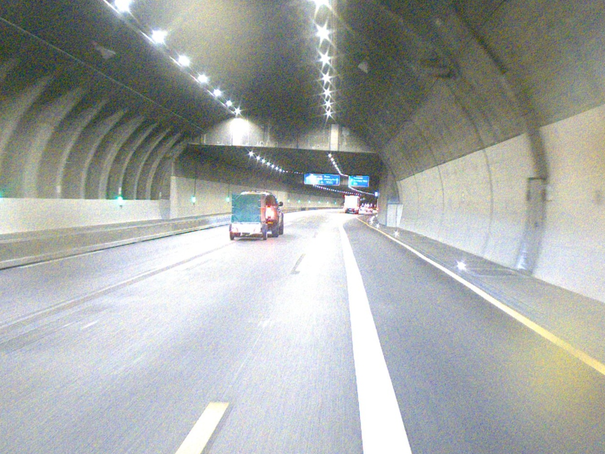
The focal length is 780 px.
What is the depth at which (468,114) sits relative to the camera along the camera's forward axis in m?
21.8

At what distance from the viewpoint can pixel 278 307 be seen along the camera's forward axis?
38.8 feet

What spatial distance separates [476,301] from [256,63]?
90.7 feet

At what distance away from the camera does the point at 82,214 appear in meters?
38.8

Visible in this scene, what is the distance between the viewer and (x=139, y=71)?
113ft

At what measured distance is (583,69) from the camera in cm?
1195

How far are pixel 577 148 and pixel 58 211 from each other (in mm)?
27023

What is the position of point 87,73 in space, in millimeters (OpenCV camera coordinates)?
(-8262, -5687, 30670)

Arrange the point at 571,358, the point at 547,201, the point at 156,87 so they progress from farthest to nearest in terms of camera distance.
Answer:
the point at 156,87 → the point at 547,201 → the point at 571,358

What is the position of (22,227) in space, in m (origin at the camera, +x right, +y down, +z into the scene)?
(-10.86, 0.02, 31.30)

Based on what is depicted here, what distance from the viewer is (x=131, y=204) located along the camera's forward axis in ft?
158

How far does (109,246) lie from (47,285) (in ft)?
33.4

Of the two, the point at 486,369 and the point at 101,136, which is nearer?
the point at 486,369

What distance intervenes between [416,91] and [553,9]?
14512 millimetres

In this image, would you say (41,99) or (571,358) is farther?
(41,99)

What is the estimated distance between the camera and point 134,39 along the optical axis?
29.8 m

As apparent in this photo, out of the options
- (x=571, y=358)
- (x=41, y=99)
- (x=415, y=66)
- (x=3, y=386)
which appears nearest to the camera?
(x=3, y=386)

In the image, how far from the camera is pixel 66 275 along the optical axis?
53.5 ft

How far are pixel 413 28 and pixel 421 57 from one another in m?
1.98

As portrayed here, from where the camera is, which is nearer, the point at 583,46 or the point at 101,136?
the point at 583,46

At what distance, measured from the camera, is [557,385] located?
6796 millimetres

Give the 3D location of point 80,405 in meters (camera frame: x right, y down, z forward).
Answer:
(-1.69, 1.30, 6.16)

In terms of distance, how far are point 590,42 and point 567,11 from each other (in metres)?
0.58
